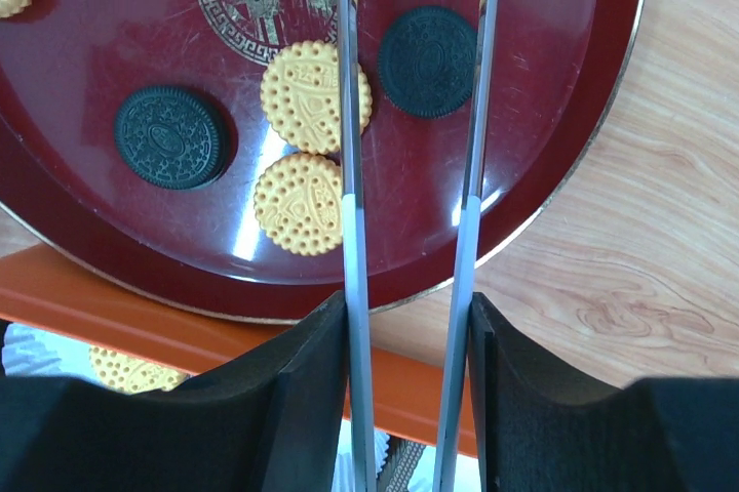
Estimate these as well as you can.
(1) If this picture were projected onto a translucent screen, which side would the red plate near (177, 243) be on for someone watching from behind it: right or left?
Solution: Right
(2) If the camera pans right, does the red plate near (177, 243) leave the frame later or earlier than whatever is at the centre right now?
Solution: Earlier
